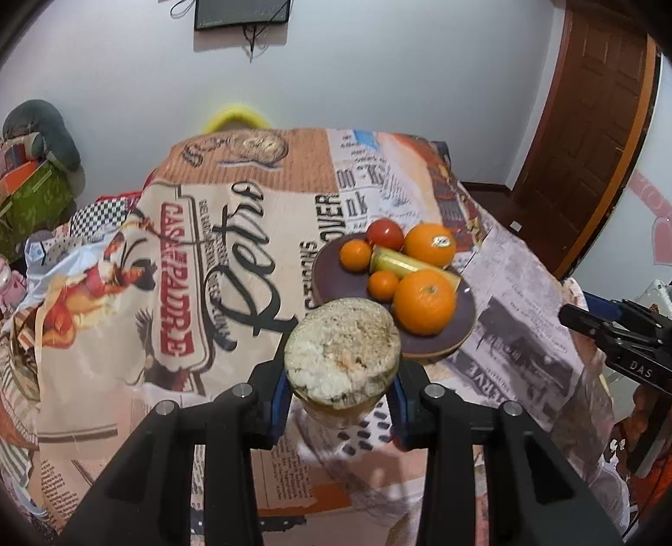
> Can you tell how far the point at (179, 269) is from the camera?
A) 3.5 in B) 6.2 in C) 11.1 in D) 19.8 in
C)
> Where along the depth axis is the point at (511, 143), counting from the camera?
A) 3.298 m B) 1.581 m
B)
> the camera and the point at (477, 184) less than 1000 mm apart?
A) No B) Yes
A)
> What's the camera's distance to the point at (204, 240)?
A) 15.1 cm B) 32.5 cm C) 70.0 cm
B)
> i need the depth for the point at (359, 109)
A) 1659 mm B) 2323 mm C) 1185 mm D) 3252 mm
C)
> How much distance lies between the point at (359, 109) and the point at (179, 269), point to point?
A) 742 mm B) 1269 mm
B)
